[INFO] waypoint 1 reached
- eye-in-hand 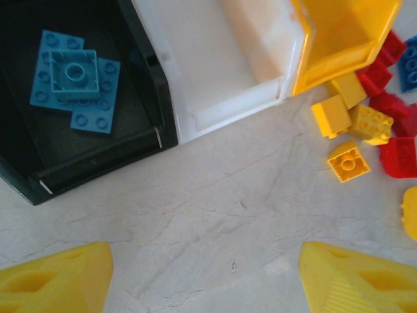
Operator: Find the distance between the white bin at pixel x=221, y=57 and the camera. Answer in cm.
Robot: 27.3cm
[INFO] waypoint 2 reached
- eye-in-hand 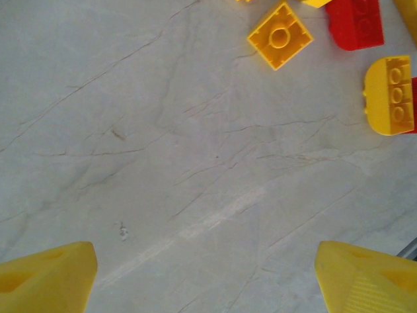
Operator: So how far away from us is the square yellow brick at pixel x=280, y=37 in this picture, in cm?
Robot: 17.9cm
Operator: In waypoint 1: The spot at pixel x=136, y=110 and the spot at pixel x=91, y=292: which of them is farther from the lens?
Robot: the spot at pixel x=136, y=110
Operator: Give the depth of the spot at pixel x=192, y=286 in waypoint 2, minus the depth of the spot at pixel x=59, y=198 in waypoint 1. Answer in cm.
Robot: -3.7cm
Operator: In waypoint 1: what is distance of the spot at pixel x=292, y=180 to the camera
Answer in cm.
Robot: 28.4cm
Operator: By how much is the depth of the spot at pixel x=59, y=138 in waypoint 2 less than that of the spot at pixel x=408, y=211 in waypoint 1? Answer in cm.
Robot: 16.5cm
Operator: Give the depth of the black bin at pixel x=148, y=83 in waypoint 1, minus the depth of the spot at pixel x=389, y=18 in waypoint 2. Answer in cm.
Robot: -5.0cm
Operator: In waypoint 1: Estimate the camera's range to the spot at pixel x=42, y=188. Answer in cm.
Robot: 18.1cm
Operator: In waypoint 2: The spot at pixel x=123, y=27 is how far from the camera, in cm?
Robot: 15.6cm
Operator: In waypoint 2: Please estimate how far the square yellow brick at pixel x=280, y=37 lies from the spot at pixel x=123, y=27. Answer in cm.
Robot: 10.4cm
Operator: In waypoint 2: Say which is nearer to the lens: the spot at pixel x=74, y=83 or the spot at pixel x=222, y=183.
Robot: the spot at pixel x=74, y=83
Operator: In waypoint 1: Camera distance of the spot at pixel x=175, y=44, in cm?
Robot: 26.0cm
